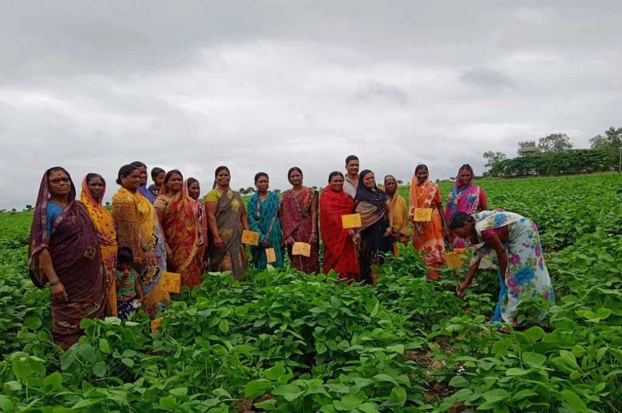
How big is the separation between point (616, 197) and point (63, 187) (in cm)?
1141

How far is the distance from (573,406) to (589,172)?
53.0 m

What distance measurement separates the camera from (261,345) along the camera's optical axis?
3.15 metres

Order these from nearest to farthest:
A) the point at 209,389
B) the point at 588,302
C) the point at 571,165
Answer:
1. the point at 209,389
2. the point at 588,302
3. the point at 571,165

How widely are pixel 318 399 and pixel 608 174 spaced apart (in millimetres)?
41532

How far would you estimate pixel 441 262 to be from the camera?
6.17m

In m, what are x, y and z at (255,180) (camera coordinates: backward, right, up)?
(-5.94, -0.72, 0.33)

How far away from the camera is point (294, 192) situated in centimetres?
611

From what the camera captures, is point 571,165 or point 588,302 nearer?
point 588,302

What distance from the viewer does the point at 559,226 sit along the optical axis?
768 centimetres

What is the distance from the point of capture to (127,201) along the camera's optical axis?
421 centimetres

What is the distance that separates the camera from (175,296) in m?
4.39

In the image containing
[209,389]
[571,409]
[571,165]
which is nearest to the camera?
[571,409]

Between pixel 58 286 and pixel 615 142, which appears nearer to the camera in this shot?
pixel 58 286

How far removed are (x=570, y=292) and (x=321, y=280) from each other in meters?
2.36

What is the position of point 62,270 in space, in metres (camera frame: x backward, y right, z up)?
(-3.53, -1.92, -0.49)

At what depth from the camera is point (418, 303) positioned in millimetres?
3893

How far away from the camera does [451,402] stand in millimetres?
2332

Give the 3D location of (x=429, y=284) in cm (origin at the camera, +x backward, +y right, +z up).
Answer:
(-405, 104, -69)

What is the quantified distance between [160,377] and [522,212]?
28.0 ft

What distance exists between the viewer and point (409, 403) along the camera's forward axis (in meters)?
2.69

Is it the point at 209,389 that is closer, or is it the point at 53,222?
the point at 209,389

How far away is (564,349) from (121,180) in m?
3.81
